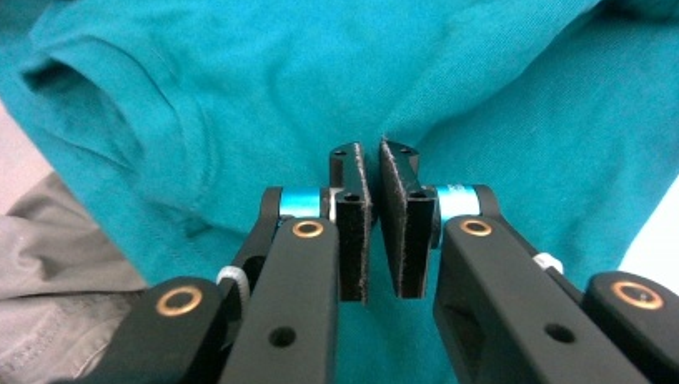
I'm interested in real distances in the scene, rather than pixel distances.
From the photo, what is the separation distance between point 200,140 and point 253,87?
1.46 inches

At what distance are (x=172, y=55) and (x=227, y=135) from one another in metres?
0.062

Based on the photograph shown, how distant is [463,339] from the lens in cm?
7.2

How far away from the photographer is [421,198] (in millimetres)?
88

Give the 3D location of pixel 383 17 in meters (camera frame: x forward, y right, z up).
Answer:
(0.178, 0.022, 0.086)

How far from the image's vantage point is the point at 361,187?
0.093m

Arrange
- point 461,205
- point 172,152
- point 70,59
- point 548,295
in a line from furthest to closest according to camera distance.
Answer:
point 70,59 → point 172,152 → point 461,205 → point 548,295

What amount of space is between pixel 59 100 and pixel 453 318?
0.209 metres

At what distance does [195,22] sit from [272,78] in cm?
6.1

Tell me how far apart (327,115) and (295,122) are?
0.049 ft

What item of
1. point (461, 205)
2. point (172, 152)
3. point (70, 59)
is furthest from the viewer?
point (70, 59)

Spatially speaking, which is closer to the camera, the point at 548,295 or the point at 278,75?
the point at 548,295

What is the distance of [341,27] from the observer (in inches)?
7.13

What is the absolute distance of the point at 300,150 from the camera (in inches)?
6.17

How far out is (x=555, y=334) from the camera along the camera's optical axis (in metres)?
0.052

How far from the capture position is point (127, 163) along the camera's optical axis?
0.518 ft

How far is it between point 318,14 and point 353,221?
144mm

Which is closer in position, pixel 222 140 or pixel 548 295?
pixel 548 295

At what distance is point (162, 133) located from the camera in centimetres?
15.7

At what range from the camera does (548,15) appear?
14.0cm

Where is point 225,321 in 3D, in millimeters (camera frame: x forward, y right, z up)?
(59, -19, -21)

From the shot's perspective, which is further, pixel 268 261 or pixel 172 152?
pixel 172 152

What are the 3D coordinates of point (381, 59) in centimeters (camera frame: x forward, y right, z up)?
(16.7, 2.0, 6.1)
